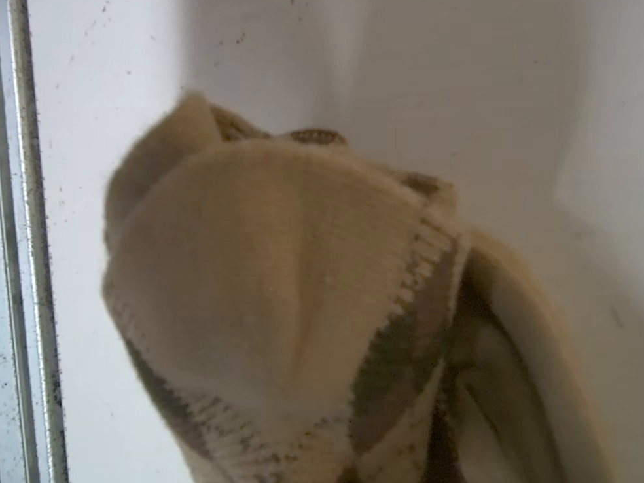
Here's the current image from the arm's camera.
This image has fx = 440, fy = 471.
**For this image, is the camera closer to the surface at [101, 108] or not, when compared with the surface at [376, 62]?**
No.

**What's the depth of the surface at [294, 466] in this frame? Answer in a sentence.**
The surface at [294, 466] has a depth from the camera of 7.4 cm.

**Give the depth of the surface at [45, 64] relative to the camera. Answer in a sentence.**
The depth of the surface at [45, 64] is 16.5 cm.

